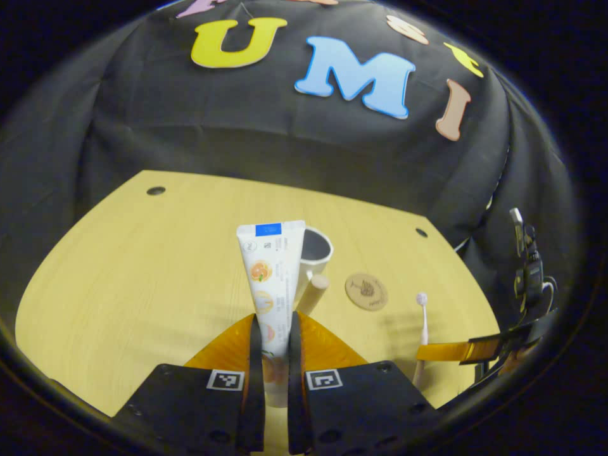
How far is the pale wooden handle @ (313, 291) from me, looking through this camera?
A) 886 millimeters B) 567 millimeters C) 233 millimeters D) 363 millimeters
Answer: C
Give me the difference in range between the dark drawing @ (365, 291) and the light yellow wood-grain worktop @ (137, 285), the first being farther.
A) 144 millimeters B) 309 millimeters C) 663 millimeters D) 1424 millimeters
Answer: A
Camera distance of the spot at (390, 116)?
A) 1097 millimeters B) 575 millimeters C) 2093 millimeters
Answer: B
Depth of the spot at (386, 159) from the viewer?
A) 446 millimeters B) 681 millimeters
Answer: B
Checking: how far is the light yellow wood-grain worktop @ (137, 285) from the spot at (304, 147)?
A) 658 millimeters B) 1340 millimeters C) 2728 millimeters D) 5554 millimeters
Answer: A
